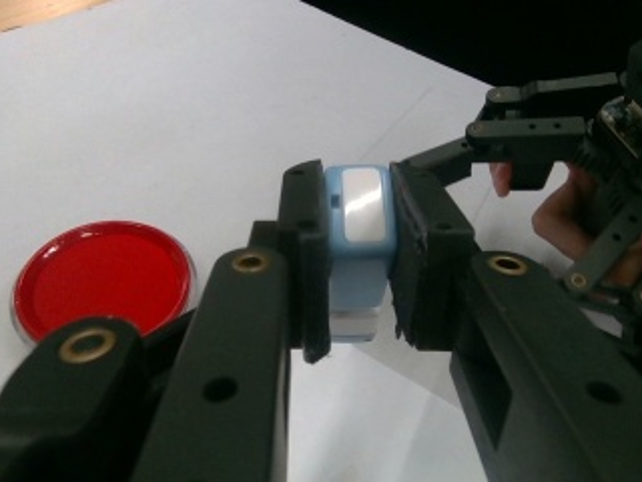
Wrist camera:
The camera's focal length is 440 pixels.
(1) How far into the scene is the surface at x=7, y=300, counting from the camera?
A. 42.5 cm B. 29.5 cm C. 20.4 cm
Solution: C
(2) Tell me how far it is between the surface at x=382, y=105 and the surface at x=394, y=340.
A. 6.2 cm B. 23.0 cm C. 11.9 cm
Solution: B
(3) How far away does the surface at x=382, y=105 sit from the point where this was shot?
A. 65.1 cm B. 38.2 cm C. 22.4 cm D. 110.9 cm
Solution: B
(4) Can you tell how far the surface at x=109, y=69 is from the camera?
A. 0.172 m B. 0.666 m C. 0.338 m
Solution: C
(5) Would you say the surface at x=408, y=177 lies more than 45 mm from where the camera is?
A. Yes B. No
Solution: A
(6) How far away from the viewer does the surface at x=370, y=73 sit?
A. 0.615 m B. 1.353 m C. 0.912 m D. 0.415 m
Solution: D
